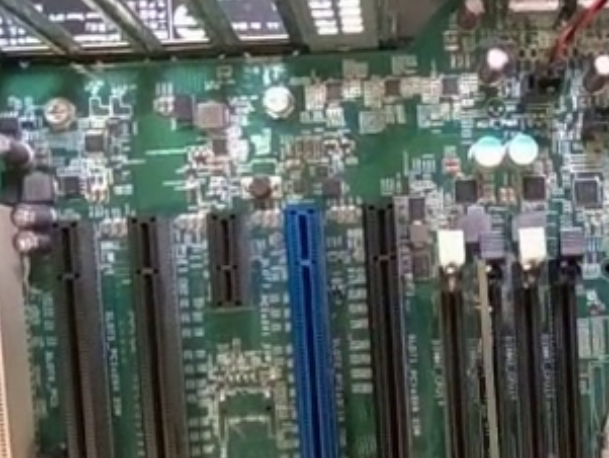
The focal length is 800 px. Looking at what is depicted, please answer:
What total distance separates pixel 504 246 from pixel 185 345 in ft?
0.30

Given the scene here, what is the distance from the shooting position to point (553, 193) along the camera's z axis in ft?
0.71

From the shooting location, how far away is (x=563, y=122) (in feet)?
0.72

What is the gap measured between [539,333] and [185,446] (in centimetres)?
10.2

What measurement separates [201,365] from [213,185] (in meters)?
0.05

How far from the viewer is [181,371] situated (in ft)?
0.73

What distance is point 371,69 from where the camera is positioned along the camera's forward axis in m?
0.23

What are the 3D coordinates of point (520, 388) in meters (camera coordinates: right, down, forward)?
(0.059, 0.043, 0.210)

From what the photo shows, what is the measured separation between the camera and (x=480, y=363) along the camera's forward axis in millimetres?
213

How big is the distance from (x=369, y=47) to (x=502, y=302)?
3.13 inches

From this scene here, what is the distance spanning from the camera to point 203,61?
23.2 centimetres

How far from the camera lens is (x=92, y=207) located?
0.23 m

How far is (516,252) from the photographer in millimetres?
212

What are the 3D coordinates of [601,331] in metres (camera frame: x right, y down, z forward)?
(0.083, 0.028, 0.212)

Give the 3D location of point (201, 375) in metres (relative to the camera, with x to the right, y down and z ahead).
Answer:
(-0.028, 0.041, 0.224)

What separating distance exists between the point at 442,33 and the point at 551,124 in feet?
0.13

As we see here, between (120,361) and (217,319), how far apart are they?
0.03 m

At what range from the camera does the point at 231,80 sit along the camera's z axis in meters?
0.23
